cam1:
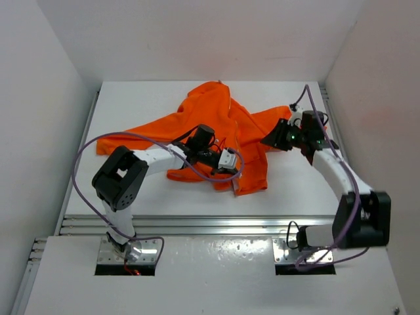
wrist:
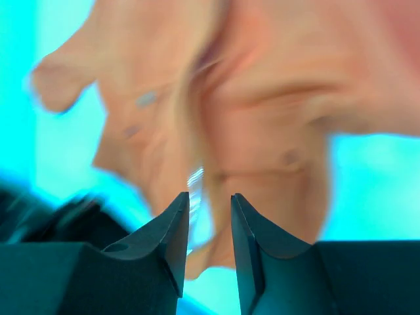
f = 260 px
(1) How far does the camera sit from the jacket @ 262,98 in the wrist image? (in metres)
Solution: 0.264 meters
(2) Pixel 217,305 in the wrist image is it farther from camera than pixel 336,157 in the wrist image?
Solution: yes
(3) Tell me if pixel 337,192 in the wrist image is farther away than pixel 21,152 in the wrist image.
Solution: no
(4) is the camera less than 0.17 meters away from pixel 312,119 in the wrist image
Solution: no
